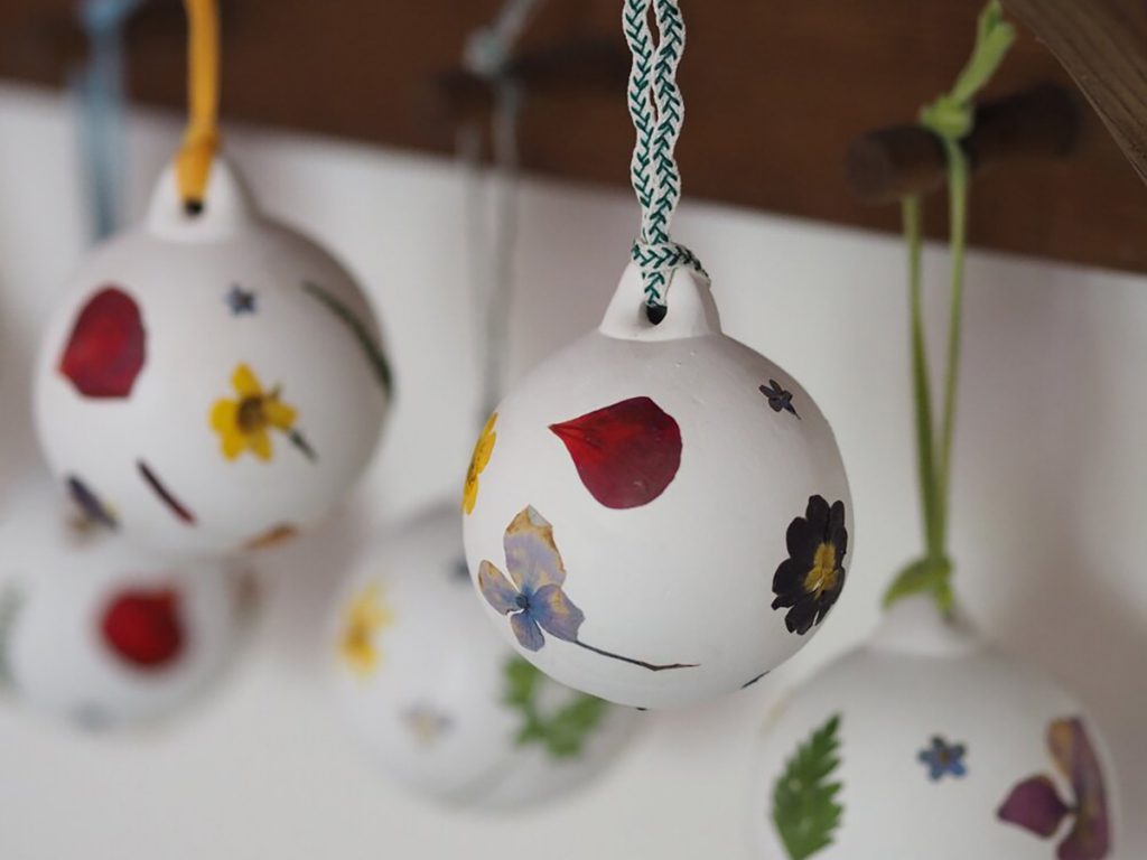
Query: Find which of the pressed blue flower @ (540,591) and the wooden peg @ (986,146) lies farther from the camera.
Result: The wooden peg
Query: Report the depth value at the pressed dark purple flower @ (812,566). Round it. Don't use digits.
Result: Seventeen inches
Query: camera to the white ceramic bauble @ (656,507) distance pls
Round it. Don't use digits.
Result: Sixteen inches
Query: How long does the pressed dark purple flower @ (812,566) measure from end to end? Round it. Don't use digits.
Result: One inch
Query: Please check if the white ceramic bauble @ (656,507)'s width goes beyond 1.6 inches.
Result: Yes
